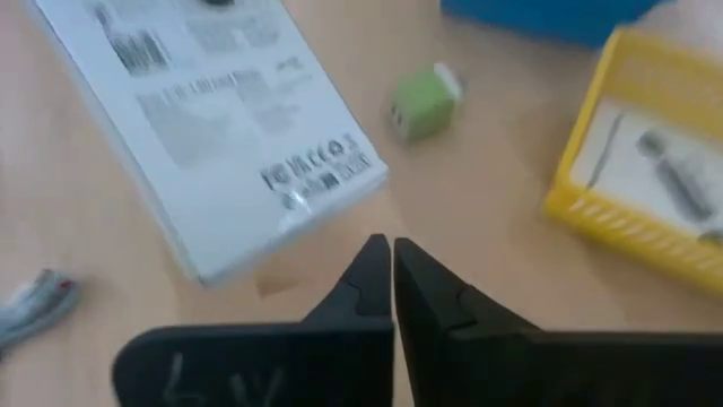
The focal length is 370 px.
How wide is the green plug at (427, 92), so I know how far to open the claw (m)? Looks like 0.046 m.
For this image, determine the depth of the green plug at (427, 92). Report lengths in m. Somewhere near 0.227 m.
